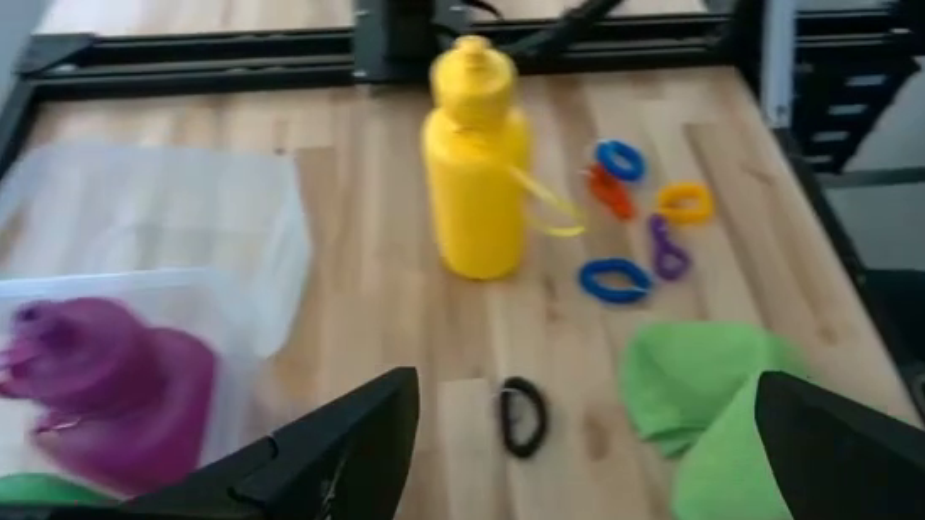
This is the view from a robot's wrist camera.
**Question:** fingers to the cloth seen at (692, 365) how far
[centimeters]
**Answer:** 28.3

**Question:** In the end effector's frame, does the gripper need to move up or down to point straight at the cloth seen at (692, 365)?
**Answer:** down

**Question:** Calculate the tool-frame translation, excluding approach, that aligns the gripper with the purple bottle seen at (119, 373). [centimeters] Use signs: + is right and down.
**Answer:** (-17.9, 4.3)

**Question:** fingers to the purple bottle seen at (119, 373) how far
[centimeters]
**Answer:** 20.9

